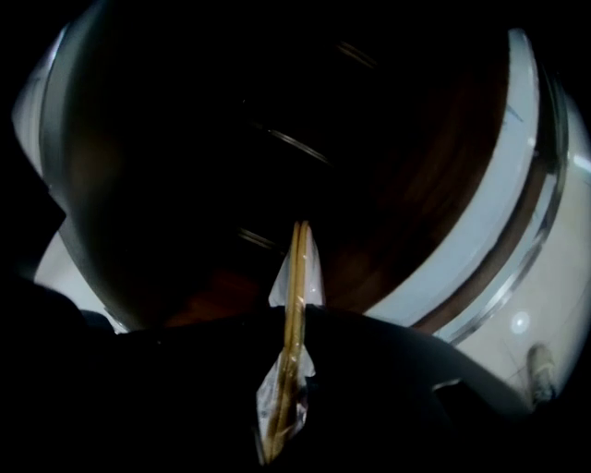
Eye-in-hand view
Q: From the viewpoint of this shot, is the spot at (234, 292) under 7 inches away?
A: no
Q: How far from the camera would you say the spot at (229, 284) is?
A: About 13.7 inches from the camera.
Q: depth from camera for the spot at (259, 127)
A: Around 13.7 inches.
Q: Find the distance between the spot at (234, 292) and the spot at (265, 240).
A: I'd say 9.4 inches.
Q: What distance is the spot at (207, 297) from the camera at?
A: I'd say 11.3 inches.
Q: From this vantage point, how far off is the spot at (265, 240)?
A: That's 20.9 inches.
